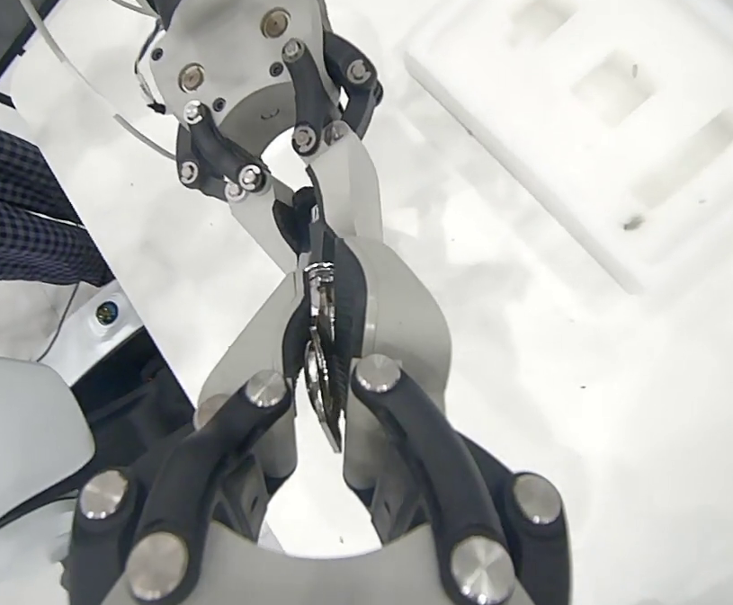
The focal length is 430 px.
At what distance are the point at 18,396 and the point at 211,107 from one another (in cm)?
43.3

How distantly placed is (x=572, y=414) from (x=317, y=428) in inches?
9.72

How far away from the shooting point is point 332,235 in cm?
14.6

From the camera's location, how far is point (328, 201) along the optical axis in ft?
0.486

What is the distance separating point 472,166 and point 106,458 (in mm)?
836

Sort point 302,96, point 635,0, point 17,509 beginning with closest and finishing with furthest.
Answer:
point 302,96, point 635,0, point 17,509

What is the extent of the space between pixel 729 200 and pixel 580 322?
150mm

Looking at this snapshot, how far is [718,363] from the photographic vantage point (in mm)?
377

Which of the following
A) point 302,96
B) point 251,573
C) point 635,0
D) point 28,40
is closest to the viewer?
point 251,573

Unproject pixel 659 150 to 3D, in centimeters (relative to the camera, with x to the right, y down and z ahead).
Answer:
(24.1, -12.5, 35.4)

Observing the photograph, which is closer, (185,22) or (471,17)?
(185,22)

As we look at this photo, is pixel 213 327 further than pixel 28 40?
No

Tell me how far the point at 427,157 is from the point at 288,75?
0.291 meters

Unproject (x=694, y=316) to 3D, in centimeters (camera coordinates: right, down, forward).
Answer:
(28.2, 1.3, 38.0)

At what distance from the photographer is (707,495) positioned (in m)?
0.381

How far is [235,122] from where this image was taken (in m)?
0.163

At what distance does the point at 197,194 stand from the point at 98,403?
2.132 ft

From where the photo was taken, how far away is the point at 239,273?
47.3 cm

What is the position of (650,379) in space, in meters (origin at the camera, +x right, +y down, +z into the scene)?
(0.246, 0.068, 0.389)

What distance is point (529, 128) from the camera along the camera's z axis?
37.1cm

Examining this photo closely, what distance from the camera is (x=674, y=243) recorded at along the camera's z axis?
0.348m

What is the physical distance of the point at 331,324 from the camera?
119 millimetres
